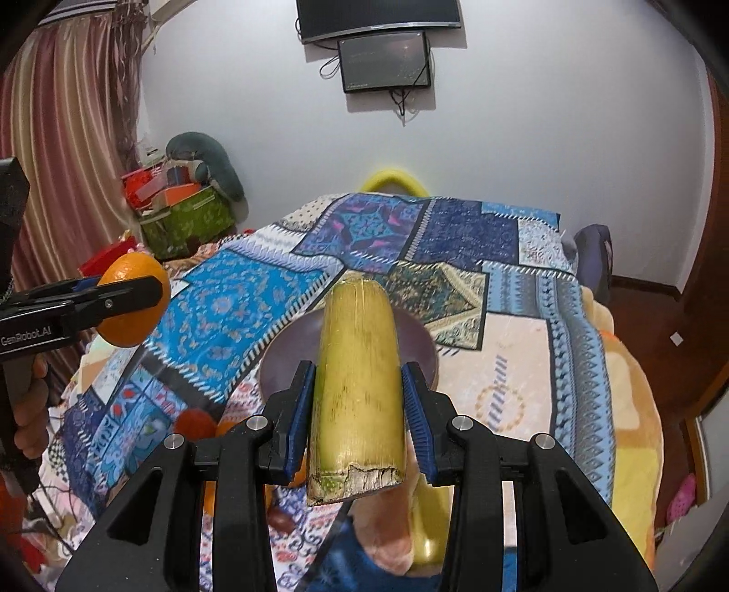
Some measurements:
**Question:** I need the width of the yellow-green cut stalk.
**Answer:** Around 1.3 inches

**Question:** Depth reading at the round purple plate?
**Answer:** Around 11.5 inches

**Question:** Along the viewing direction, how far away is the yellow-green cut stalk?
**Answer:** Around 3.6 inches

**Question:** Measure the straight-line distance from the yellow-green cut stalk near (358, 387) to the round purple plate near (422, 351).
**Answer:** Around 8.3 inches

